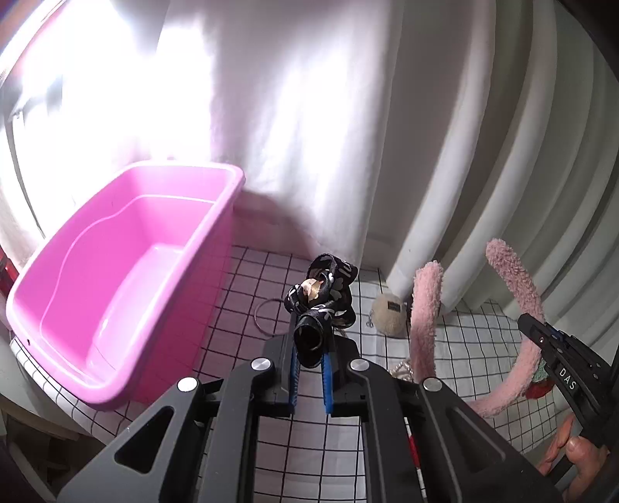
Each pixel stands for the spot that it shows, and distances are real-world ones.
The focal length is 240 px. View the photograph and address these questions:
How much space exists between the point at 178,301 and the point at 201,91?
0.293m

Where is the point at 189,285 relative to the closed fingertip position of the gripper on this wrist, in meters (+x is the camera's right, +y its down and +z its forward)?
(-0.132, -0.005, 0.104)

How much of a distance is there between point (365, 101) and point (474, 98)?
14.0cm

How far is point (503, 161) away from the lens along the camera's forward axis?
23.3cm

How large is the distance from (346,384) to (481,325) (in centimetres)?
52.4

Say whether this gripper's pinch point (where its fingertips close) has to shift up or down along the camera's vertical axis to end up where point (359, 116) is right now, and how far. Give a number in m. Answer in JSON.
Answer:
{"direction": "up", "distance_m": 0.206}

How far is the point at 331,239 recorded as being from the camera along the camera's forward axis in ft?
1.313

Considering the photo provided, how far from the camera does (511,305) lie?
0.429 metres

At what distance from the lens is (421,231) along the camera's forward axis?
0.342m

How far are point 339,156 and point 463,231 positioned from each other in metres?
0.237

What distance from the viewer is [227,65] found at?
24.1cm

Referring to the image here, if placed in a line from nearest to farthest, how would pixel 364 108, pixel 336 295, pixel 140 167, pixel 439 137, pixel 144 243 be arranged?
pixel 336 295, pixel 364 108, pixel 439 137, pixel 140 167, pixel 144 243

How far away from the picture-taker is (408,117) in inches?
10.69

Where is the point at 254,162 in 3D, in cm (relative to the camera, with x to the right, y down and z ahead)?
(-9.7, -16.7, 38.0)

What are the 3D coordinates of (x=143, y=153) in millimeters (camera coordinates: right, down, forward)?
(-316, -201, 336)

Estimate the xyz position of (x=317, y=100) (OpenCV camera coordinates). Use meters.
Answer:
(0.010, -0.235, 0.297)

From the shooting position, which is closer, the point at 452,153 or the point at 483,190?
the point at 452,153

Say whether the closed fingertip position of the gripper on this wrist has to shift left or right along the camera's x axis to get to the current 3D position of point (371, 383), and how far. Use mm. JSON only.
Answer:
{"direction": "right", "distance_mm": 20}

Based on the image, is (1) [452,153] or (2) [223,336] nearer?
(1) [452,153]

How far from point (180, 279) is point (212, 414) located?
142mm

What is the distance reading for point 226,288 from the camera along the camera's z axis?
1.315ft

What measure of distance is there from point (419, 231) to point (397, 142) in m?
0.141

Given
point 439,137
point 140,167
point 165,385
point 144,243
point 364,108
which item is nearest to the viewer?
point 165,385

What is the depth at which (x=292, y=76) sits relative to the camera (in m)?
0.281

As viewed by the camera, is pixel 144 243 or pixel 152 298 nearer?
pixel 152 298

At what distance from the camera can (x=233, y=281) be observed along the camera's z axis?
41.5cm

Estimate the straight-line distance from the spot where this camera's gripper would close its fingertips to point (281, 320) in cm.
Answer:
25.8
